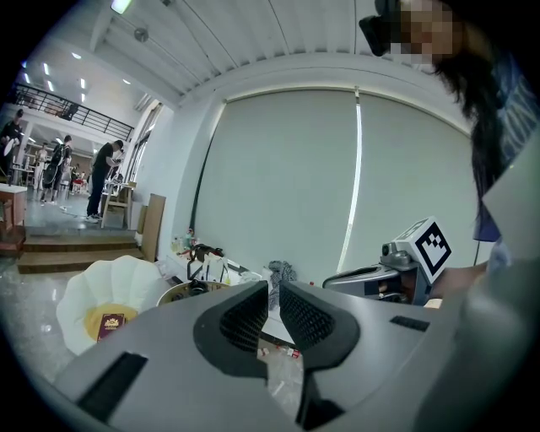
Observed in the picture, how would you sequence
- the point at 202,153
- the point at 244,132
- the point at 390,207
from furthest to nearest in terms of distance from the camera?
the point at 202,153, the point at 244,132, the point at 390,207

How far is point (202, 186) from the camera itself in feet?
4.87

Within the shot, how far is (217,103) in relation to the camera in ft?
4.54

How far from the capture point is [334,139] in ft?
3.08

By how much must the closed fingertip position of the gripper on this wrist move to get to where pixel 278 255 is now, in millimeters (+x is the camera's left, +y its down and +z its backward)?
(-55, 274, -952)

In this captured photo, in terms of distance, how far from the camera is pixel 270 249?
3.590 ft

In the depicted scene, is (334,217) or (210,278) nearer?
(334,217)

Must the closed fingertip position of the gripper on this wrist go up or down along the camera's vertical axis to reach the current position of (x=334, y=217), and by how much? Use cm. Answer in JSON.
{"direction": "up", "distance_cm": 5.2}

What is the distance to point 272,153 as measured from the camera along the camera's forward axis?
114.0cm

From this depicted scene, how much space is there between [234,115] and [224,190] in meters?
1.05

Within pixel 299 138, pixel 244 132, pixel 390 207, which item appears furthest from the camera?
pixel 244 132

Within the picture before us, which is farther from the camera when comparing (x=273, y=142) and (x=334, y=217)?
(x=273, y=142)

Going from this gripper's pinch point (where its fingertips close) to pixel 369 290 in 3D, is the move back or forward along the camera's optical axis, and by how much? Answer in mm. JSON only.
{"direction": "forward", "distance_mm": 24}

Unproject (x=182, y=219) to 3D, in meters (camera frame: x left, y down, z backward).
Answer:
(1.106, 0.034, -1.402)

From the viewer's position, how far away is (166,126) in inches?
68.69

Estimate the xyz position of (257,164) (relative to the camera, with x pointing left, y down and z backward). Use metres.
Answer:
(0.134, -0.511, -1.192)

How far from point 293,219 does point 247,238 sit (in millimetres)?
467

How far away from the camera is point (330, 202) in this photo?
935 mm

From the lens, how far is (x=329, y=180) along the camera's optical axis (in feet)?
3.10

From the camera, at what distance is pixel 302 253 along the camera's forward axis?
988 mm

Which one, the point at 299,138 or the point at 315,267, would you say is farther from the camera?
the point at 299,138

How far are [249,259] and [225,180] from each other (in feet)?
2.89

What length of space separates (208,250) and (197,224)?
41.7cm

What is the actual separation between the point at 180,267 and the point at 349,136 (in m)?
2.14

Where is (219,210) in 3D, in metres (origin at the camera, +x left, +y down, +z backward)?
(0.567, -0.072, -1.340)

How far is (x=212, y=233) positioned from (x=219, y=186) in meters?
0.53

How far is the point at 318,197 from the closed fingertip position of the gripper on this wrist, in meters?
0.95
